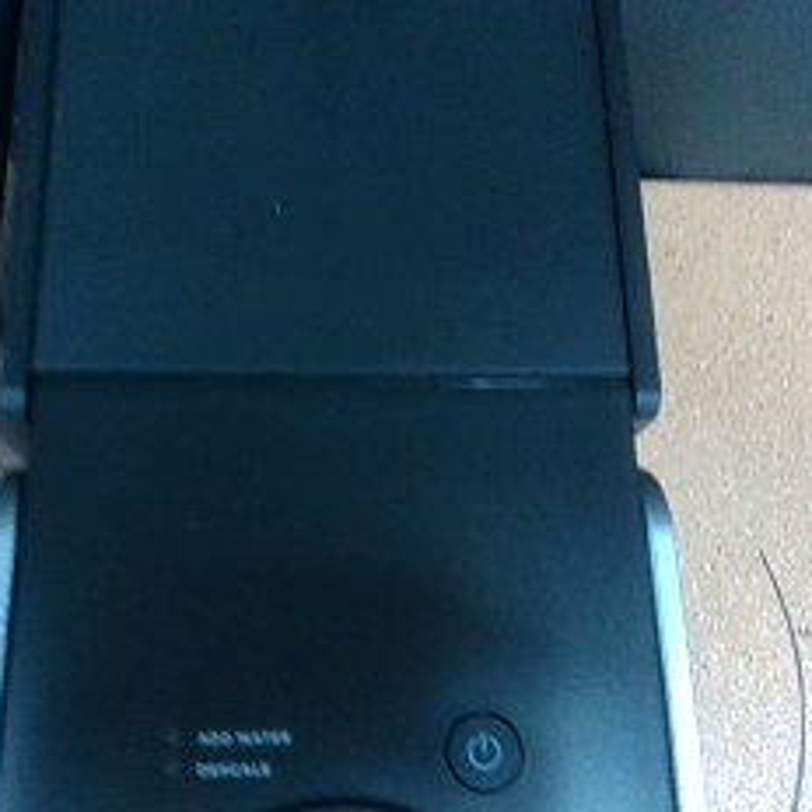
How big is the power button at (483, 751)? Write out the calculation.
Actual size ≈ 1.2 cm
Opposite edges: (457, 725), (512, 779)
Size in pixels = √((512 - 457)² + (779 - 725)²) = 77 px
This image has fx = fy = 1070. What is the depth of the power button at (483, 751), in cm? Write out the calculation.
Distance = focal length × actual size / size in pixels = 1070 × 1.2 / 77 = 16.7 cm
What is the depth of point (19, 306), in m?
0.20
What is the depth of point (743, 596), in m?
0.49
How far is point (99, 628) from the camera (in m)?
0.18
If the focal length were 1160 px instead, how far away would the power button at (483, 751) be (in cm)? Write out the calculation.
Distance = focal length × actual size / size in pixels = 1160 × 1.2 / 77 = 18.1 cm
